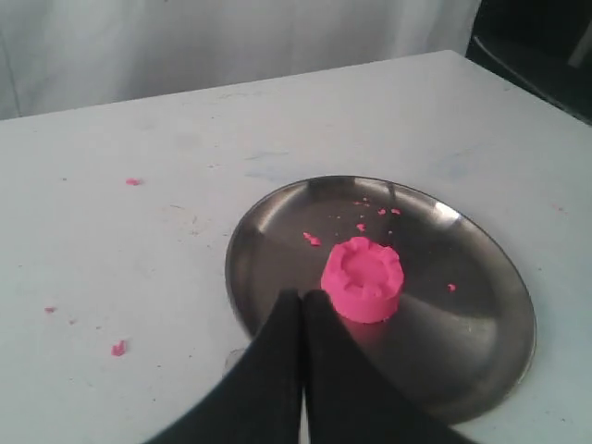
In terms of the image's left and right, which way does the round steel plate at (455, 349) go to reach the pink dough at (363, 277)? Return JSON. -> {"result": "left"}
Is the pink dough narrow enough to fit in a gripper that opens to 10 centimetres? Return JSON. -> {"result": true}
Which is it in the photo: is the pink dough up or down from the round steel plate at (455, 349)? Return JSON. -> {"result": "up"}
